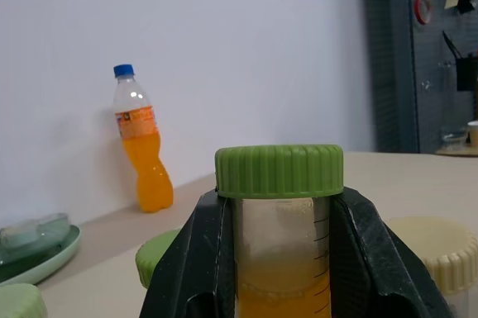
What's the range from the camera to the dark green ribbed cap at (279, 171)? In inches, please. About 2.9 in from the camera.
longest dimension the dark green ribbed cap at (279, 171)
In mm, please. Around 32 mm, longest side.
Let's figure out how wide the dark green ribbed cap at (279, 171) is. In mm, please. I'd say 12 mm.
